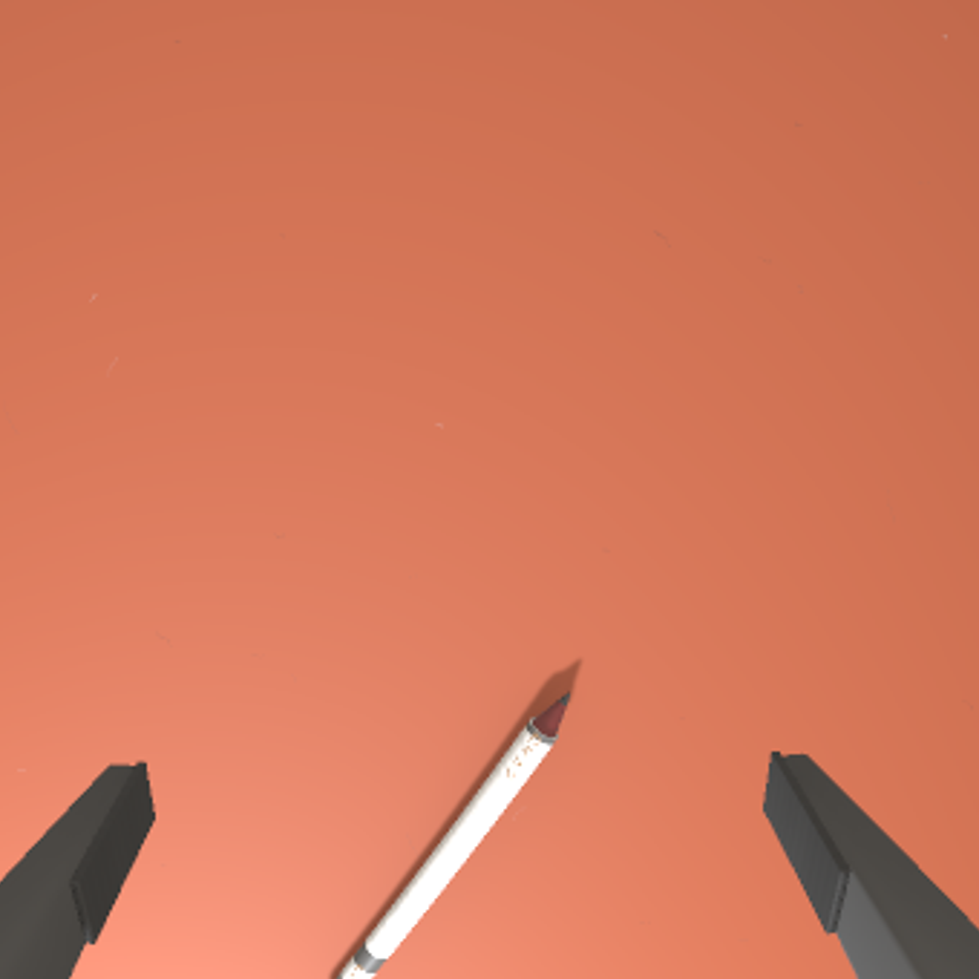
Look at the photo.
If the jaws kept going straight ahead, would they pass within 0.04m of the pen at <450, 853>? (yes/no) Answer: no
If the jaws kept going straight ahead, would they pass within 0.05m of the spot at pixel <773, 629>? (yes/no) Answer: no
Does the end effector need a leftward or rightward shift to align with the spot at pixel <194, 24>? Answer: left
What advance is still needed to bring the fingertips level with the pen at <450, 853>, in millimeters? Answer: 111
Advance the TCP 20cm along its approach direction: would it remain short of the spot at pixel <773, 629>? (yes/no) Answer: no
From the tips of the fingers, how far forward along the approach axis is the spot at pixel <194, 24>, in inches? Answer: 4.5
